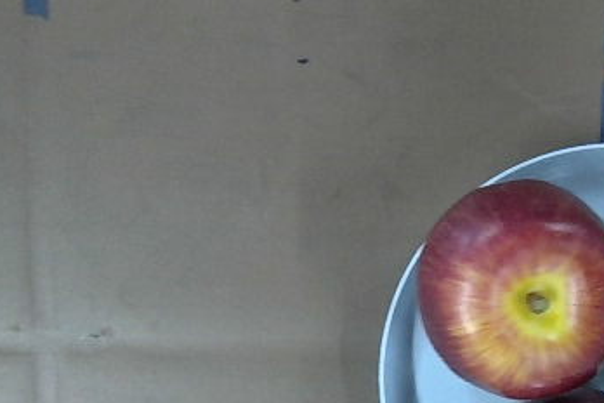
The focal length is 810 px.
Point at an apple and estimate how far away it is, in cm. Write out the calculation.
Position in the image: (523, 271)
Opposite edges: (445, 212), (598, 366)
Size in the image = sqrt((598 - 445)^2 + (366 - 212)^2) = 217 px
Real size ≈ 7.4 cm
Depth = focal length * real size / size in the image = 810 * 7.4 / 217 = 27.6 cm
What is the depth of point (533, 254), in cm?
26.5
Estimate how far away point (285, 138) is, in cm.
32.8
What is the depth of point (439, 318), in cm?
27.5
